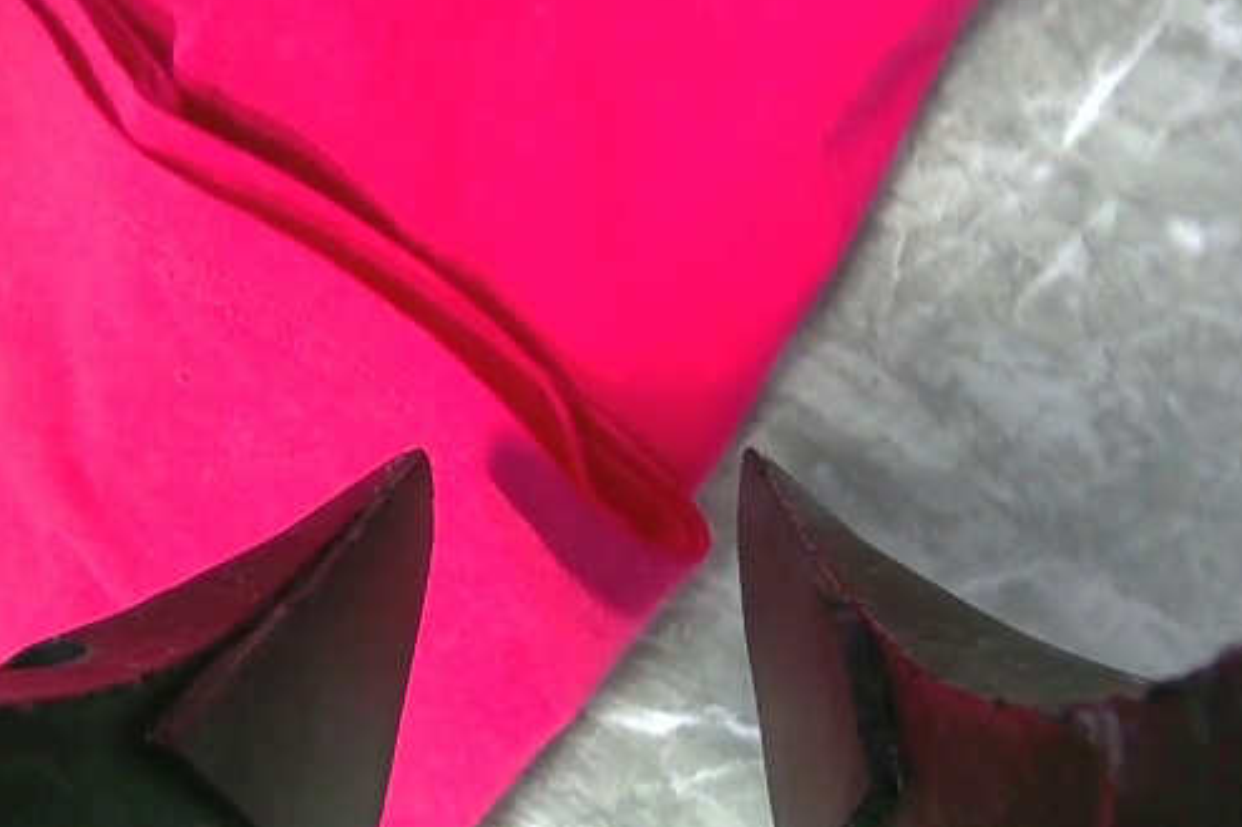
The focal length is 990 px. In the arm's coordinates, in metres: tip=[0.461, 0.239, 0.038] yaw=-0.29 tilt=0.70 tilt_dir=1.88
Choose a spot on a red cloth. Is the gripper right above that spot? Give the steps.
Red cloth: at (302, 124)
Spot straight below the gripper: (599, 464)
Offset right in the picture ~ -0.055 m
Offset up in the picture ~ 0.050 m
Picture right, in the arm's axes = (cos(yaw), sin(yaw)) = (cos(-0.29), sin(-0.29)) = (0.958, -0.286)
Picture up, in the arm's axes = (-sin(yaw), cos(yaw)) = (0.286, 0.958)
Move = offset right * picture right + offset up * picture up = -0.055 * (0.958, -0.286) + 0.050 * (0.286, 0.958) = (-0.038, 0.064) m
New position = tip + move = (0.461, 0.239) + (-0.038, 0.064) = (0.423, 0.303) m
Distance to move = sqrt((-0.038)**2 + 0.064**2) = 0.074 m
Lined up (within 0.02 m)? 0.074 >= 0.02, so no
